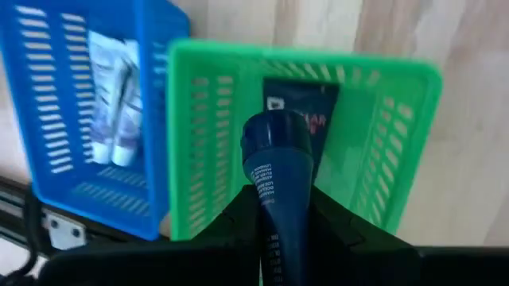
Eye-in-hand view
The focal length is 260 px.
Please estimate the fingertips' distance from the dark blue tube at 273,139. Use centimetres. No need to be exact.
around 3 centimetres
